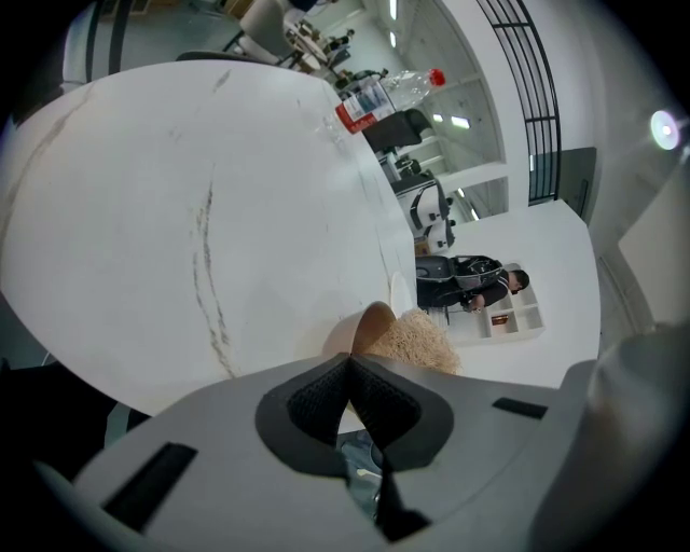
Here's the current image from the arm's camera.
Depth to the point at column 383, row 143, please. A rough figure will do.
1.17 metres
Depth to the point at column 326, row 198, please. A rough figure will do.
0.21 metres
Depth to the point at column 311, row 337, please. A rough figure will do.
0.14 metres
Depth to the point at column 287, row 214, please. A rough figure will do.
0.15 metres
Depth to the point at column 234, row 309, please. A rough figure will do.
0.09 metres
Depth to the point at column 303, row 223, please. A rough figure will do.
0.16 metres
